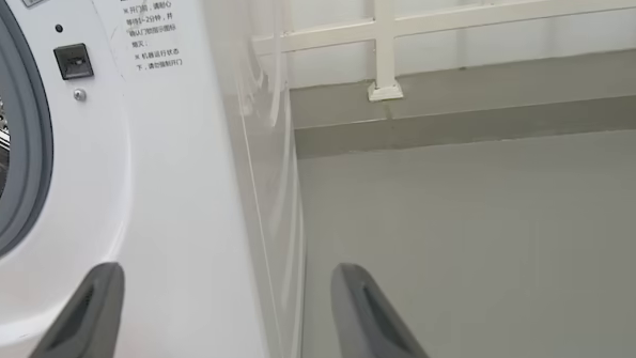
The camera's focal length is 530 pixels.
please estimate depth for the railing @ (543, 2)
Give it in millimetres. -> About 1233 millimetres
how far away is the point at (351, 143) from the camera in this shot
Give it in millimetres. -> About 1209 millimetres
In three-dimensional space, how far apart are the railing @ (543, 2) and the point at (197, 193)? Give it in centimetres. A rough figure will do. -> About 109 centimetres
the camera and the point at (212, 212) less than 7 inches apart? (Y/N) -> N
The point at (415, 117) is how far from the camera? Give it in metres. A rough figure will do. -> About 1.19 metres
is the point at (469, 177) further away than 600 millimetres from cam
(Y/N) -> Y
